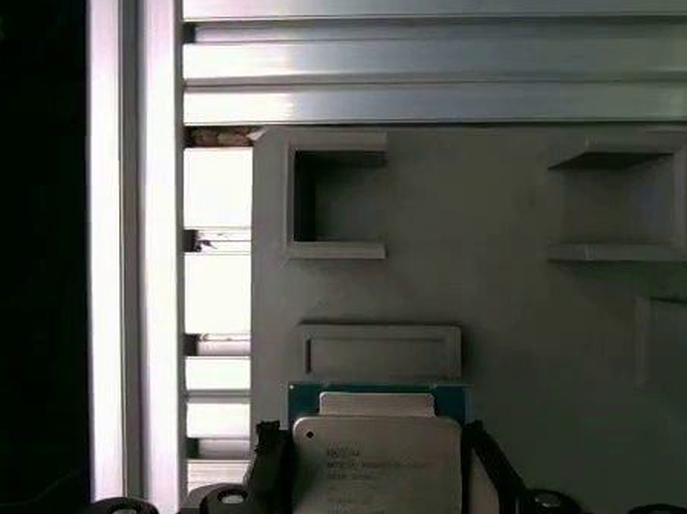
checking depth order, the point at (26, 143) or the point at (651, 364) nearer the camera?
The point at (651, 364)

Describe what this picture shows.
A gripper's black fingers are around a computer processor with a metal lid, over a grey plate with raised holders, beside shiny metal rails.

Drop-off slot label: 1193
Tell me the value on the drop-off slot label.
The drop-off slot label says 1193.

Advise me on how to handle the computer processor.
Gently, by its edges

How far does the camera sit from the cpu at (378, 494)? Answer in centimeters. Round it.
15 cm

